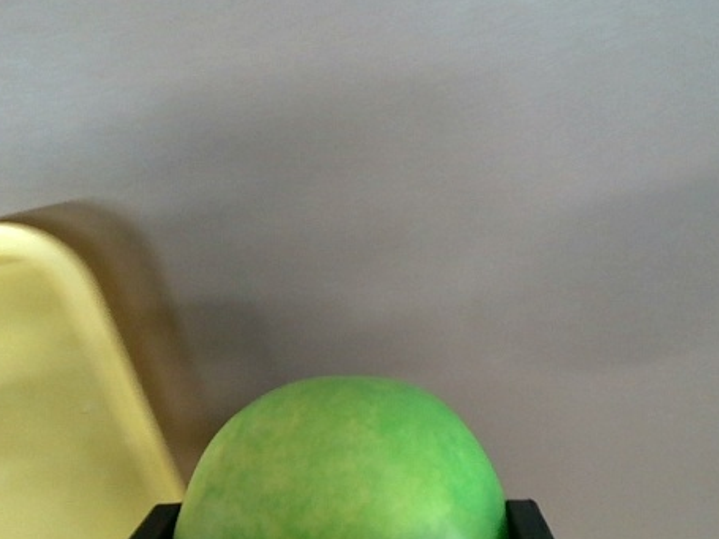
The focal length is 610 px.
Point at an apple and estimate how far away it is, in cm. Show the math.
Position in the image: (335, 498)
Edges: (177, 525), (506, 525)
Span in the image = 506 - 177 = 329 px
Actual span: about 7.4 cm
Distance = focal length * actual span / span in the image = 610 * 7.4 / 329 = 13.7 cm
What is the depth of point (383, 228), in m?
0.28
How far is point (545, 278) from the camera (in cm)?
28.8
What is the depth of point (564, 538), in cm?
35.0
